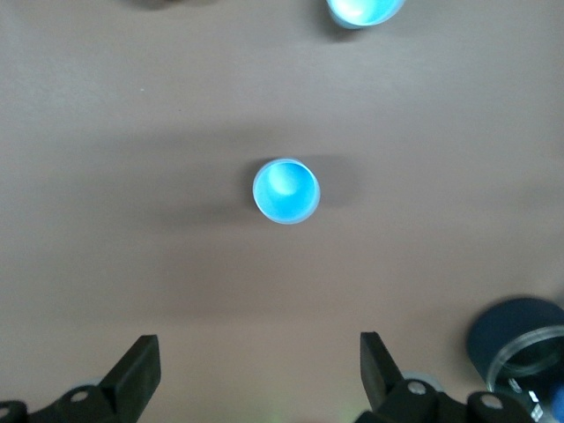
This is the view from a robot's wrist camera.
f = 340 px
**whats the distance gripper tips -> the blue cup near (286, 193)
Round it.**
Roughly 30 cm.

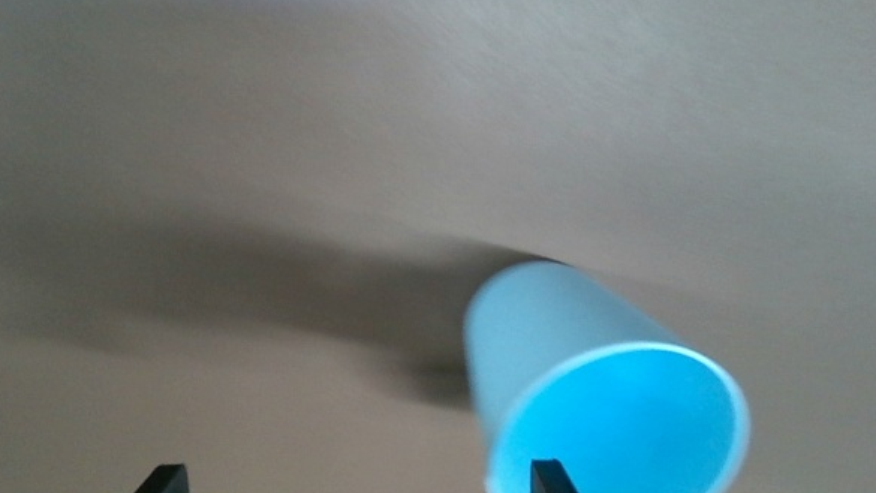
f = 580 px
**whats the distance gripper tips -> the blue cup
Round it.**
Roughly 10 cm.

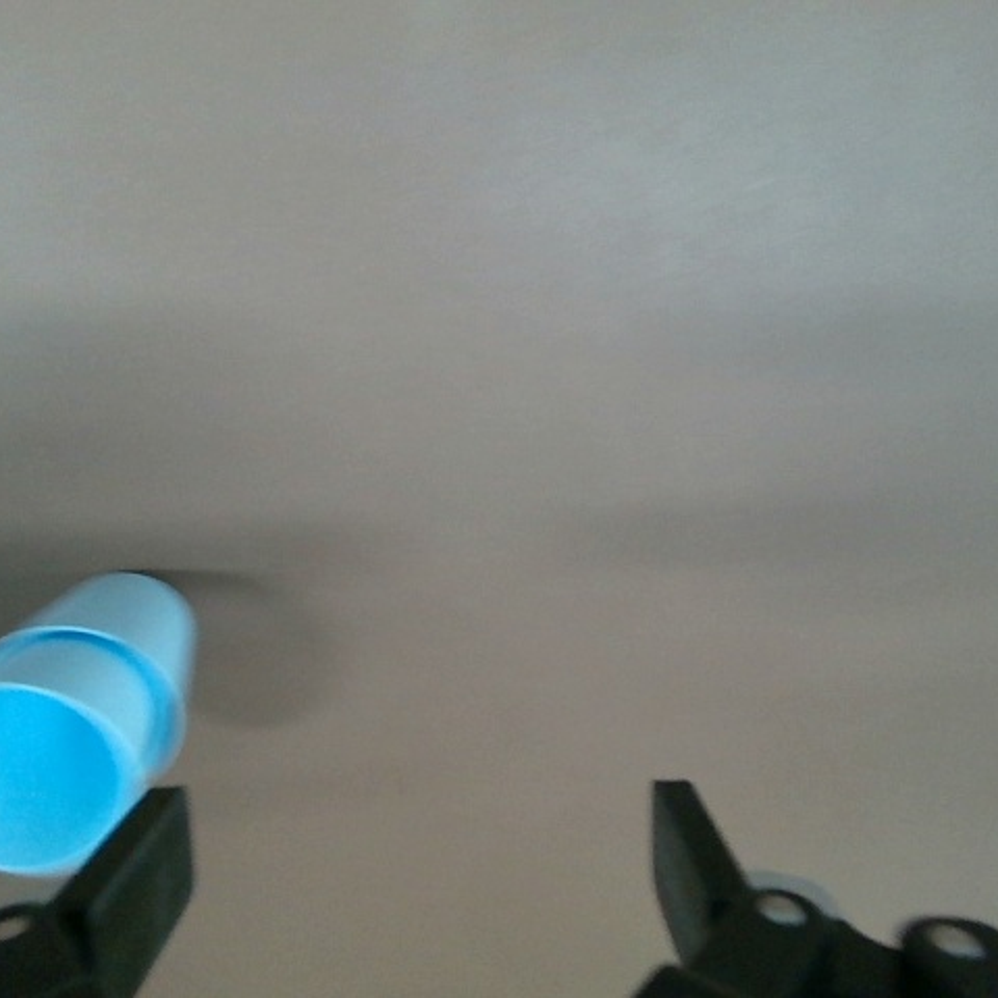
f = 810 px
**whats the distance gripper tips -> the blue cup
Round it.**
Roughly 19 cm.

